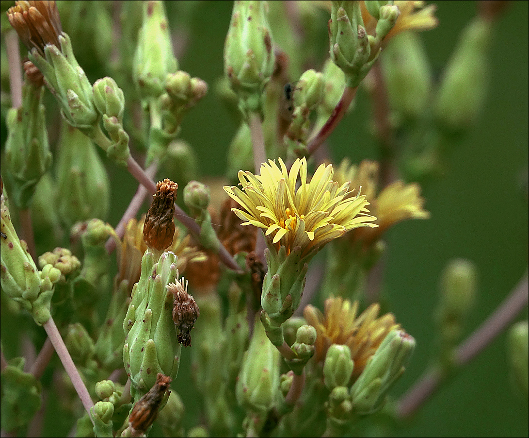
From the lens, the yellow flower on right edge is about 4.8 inches away.
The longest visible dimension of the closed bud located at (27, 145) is 0.5 inches.
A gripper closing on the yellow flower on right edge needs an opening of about 0.4 inches.
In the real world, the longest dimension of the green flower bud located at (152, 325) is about 0.5 inches.
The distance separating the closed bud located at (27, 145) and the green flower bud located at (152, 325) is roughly 1.0 inches.
